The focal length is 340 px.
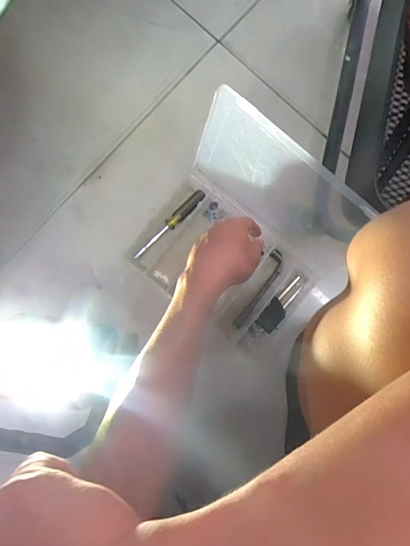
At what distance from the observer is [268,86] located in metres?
0.59

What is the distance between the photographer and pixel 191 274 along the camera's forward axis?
0.38m

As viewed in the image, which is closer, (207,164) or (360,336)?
(360,336)

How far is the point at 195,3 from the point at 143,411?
2.196ft

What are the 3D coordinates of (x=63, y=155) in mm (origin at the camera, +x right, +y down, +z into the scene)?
(-235, -195, 561)

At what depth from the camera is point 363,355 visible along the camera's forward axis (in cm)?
20.4

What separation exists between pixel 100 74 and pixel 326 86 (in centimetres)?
39.0

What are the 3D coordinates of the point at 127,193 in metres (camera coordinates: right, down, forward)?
(-0.128, -0.131, 0.559)

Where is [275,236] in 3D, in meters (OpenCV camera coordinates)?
(0.114, -0.058, 0.544)

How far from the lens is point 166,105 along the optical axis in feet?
1.78

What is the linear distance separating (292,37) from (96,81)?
352mm

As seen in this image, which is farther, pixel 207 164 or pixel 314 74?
pixel 314 74

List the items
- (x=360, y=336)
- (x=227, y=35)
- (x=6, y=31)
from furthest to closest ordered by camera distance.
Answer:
(x=227, y=35)
(x=6, y=31)
(x=360, y=336)

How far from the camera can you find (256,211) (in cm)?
53.5

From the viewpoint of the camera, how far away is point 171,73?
0.57 metres

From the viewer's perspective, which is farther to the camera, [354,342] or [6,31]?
[6,31]

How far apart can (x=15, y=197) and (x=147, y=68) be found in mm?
308

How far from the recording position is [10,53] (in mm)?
531

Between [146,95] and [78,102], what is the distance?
114 mm

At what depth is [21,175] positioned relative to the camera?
0.55m

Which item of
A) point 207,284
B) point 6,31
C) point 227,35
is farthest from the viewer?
point 227,35

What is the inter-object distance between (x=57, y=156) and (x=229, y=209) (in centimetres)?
29.6

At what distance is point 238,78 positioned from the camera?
57.0cm
